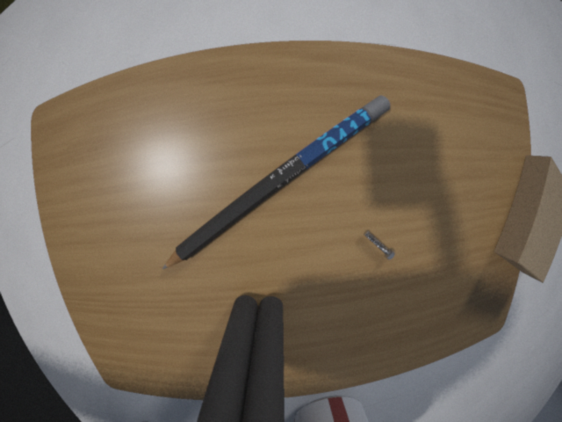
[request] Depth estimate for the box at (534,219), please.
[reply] Approximately 105mm.
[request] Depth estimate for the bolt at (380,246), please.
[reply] Approximately 121mm.
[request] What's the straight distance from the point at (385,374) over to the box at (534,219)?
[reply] Approximately 149mm.
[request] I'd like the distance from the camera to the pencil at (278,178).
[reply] Approximately 108mm.
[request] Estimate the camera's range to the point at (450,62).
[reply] Approximately 109mm.
